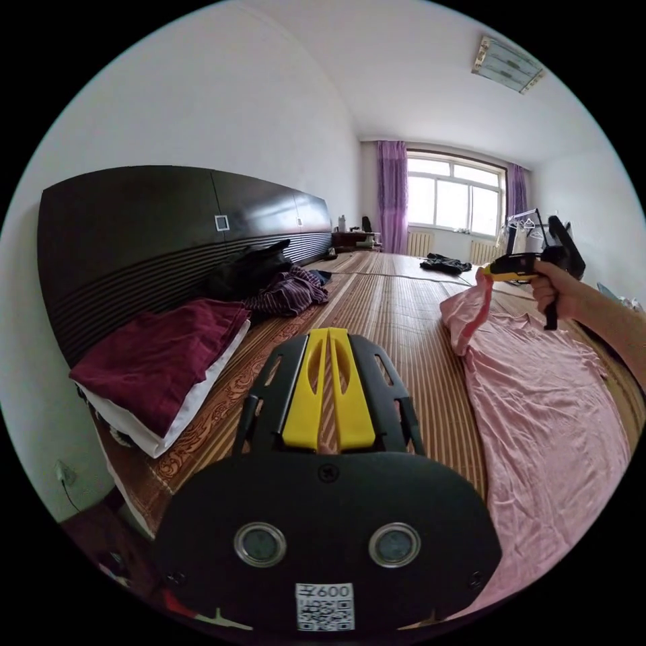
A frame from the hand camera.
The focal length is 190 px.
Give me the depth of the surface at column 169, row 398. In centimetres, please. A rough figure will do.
20 centimetres.

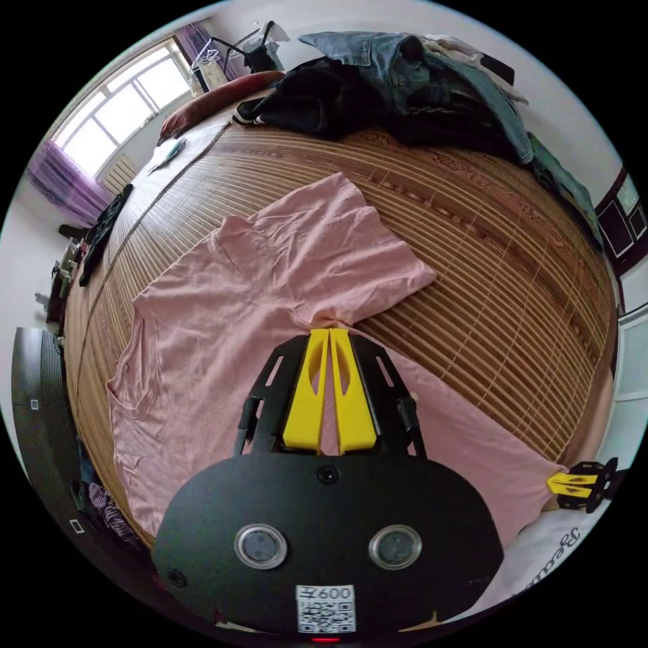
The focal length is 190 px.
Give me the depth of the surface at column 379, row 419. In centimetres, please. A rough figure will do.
7 centimetres.

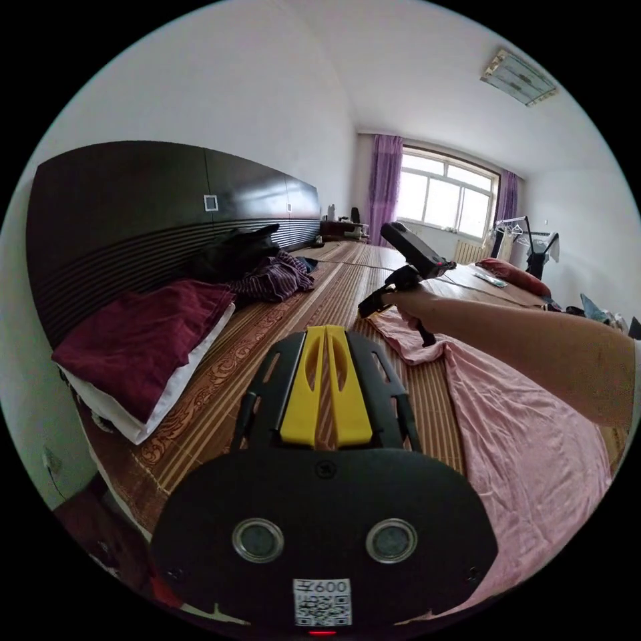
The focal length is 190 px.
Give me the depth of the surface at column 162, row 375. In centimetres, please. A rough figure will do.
20 centimetres.

